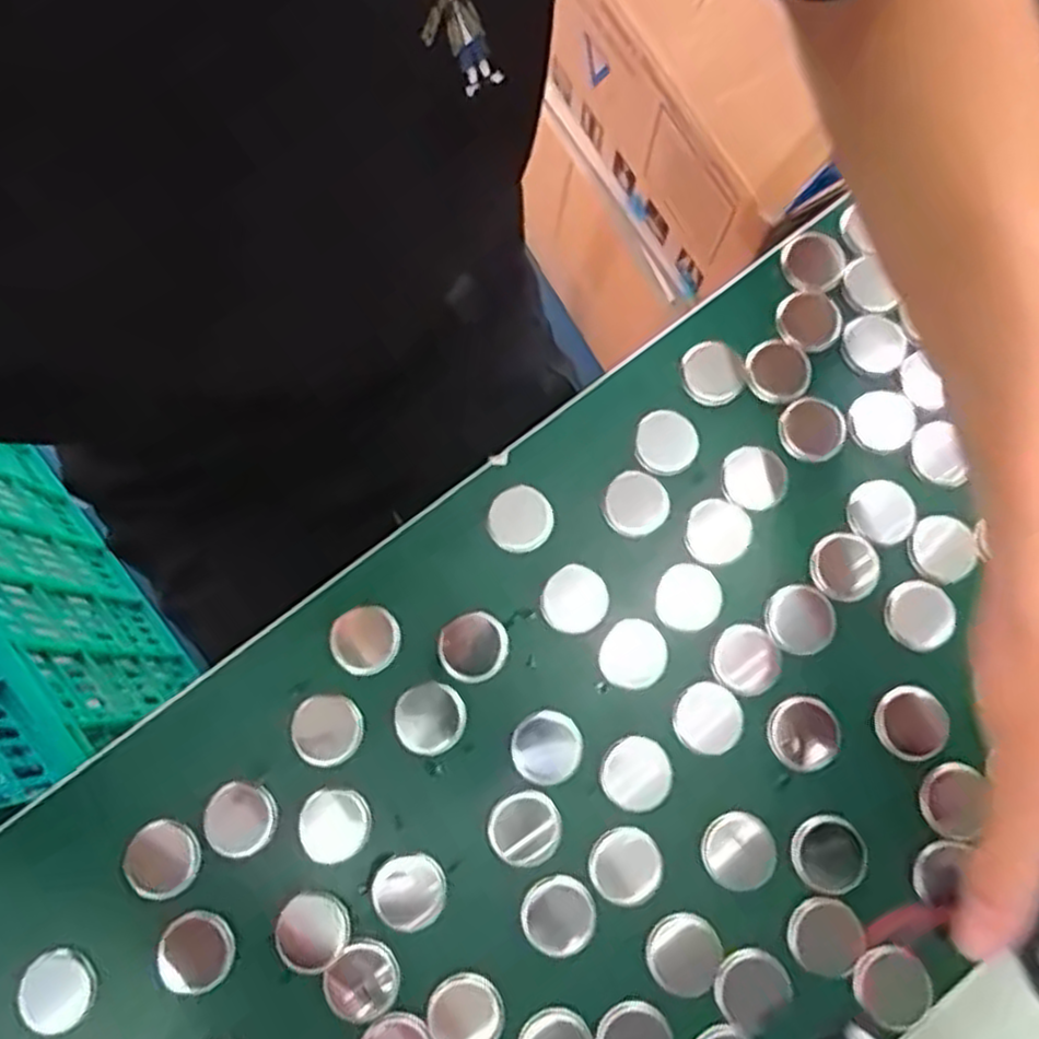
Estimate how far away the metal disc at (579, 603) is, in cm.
36.6
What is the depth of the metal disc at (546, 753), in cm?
35.3
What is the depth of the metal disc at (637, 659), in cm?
36.0
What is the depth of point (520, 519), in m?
0.37
